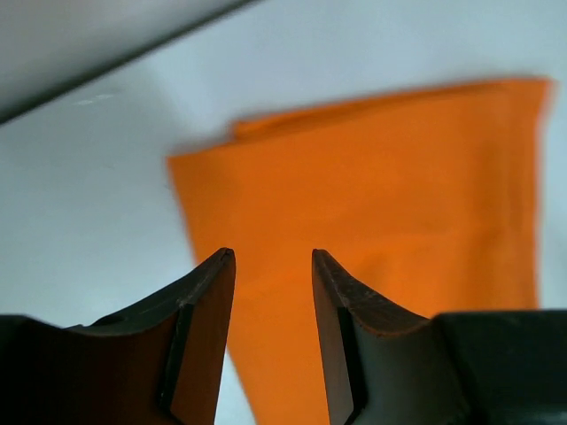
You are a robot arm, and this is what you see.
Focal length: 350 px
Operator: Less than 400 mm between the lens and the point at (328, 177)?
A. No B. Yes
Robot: B
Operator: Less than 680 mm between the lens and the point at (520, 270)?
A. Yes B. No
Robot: A
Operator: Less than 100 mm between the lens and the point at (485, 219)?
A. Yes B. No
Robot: B
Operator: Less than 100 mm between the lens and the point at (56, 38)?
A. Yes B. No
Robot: B
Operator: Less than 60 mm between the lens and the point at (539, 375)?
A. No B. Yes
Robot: B
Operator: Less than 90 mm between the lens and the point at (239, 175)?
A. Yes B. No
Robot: B
